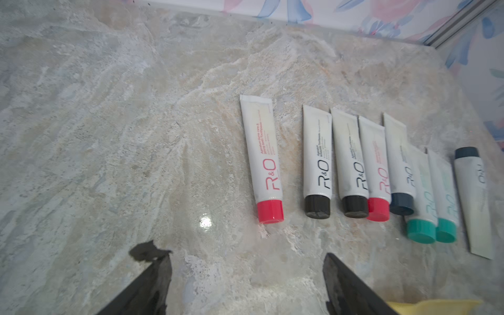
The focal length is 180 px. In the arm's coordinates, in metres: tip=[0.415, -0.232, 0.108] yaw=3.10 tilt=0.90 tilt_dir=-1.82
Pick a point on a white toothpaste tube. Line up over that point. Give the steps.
White toothpaste tube: pixel (317, 119)
Going straight down, the gripper lands at: (225, 249)
Gap right in the picture ≈ 0.126 m
Gap up in the picture ≈ 0.159 m
Picture right, in the arm's axes = (cos(yaw), sin(yaw)) = (cos(3.10), sin(3.10)) = (-0.999, 0.042)
Picture up, in the arm's axes = (-sin(yaw), cos(yaw)) = (-0.042, -0.999)
Move = gap right × picture right + gap up × picture up = 0.126 × (-0.999, 0.042) + 0.159 × (-0.042, -0.999) = (-0.133, -0.154) m
New position = tip + move = (0.415, -0.232) + (-0.133, -0.154) = (0.282, -0.386) m
Distance to move = √((-0.133)² + (-0.154)²) = 0.203 m
Lined up before moving (within 0.02 m)? 0.203 ≥ 0.02, so no
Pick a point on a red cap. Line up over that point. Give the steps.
Red cap: pixel (270, 209)
Going straight down, the gripper lands at: (225, 249)
Gap right in the picture ≈ 0.040 m
Gap up in the picture ≈ 0.035 m
Picture right, in the arm's axes = (cos(yaw), sin(yaw)) = (cos(3.10), sin(3.10)) = (-0.999, 0.042)
Picture up, in the arm's axes = (-sin(yaw), cos(yaw)) = (-0.042, -0.999)
Move = gap right × picture right + gap up × picture up = 0.040 × (-0.999, 0.042) + 0.035 × (-0.042, -0.999) = (-0.041, -0.033) m
New position = tip + move = (0.415, -0.232) + (-0.041, -0.033) = (0.374, -0.265) m
Distance to move = √((-0.041)² + (-0.033)²) = 0.053 m
Lined up before moving (within 0.02 m)? 0.053 ≥ 0.02, so no
